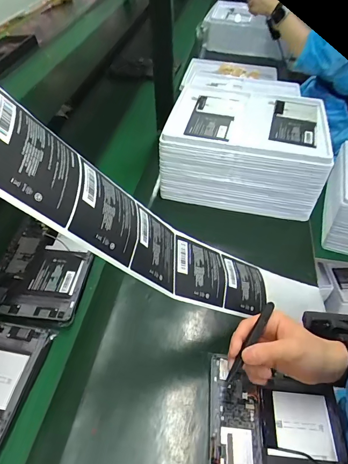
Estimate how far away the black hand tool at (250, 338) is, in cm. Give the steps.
Edges: (273, 303), (228, 382)
True span parallel to the image plane ≈ 10.7 cm
Apparent span = √((273 - 228)² + (382 - 303)²) = 91 px
Focal length ≈ 320 px
Distance from the camera = focal length × true span / apparent span = 320 × 10.7 / 91 = 37.6 cm
